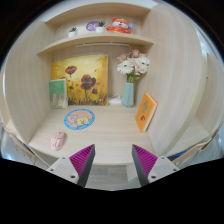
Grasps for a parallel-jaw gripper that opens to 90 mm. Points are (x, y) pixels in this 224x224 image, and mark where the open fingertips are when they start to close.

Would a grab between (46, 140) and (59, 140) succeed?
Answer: No

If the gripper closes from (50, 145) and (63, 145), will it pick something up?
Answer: Yes

